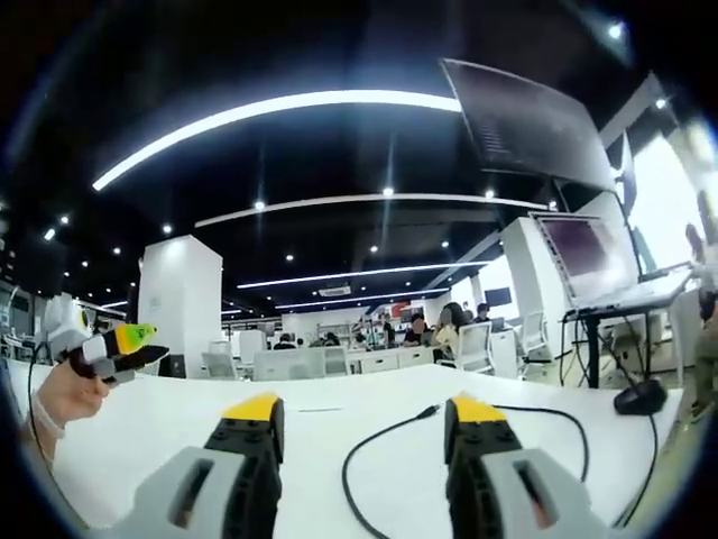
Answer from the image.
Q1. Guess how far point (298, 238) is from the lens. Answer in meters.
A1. Around 4.18 meters.

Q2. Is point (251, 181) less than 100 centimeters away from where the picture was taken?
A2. No.

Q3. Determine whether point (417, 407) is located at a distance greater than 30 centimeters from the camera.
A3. Yes.

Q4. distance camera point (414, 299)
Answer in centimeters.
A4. Around 547 centimeters.

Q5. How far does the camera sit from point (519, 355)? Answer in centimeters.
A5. Around 265 centimeters.

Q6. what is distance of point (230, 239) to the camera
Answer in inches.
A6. Around 148 inches.

